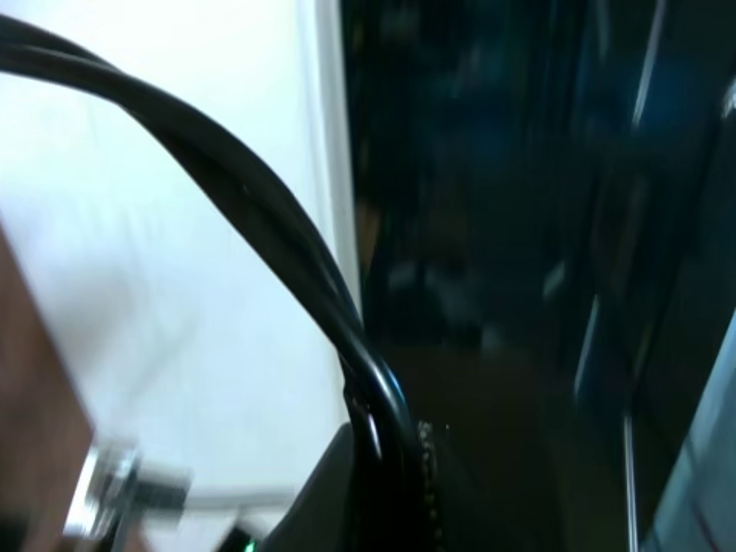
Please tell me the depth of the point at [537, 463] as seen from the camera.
about 2260 mm
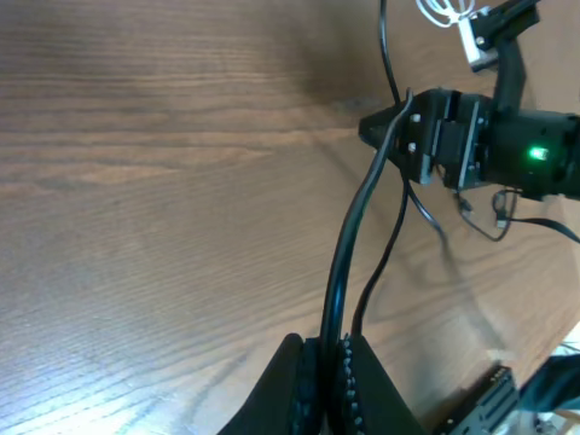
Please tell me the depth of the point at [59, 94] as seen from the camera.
about 326 mm
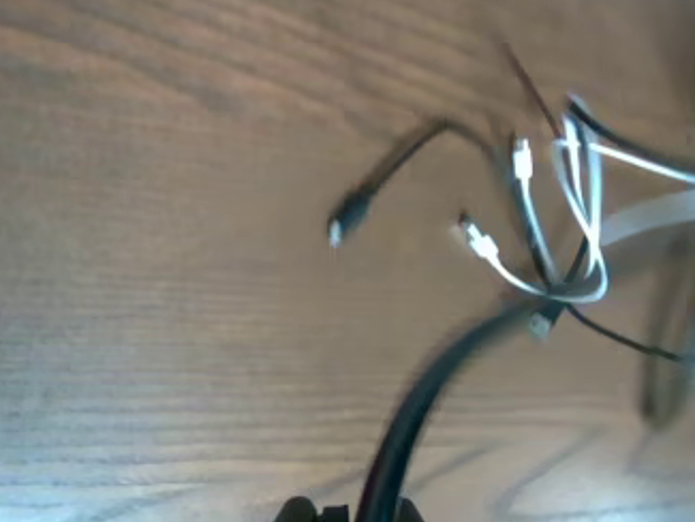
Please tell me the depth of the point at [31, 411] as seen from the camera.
about 292 mm
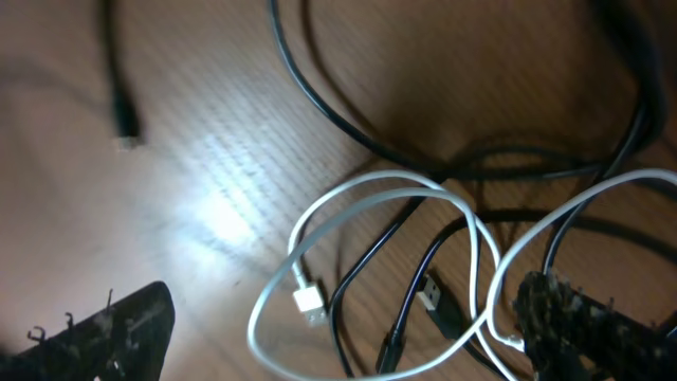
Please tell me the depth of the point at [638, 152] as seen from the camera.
about 152 mm
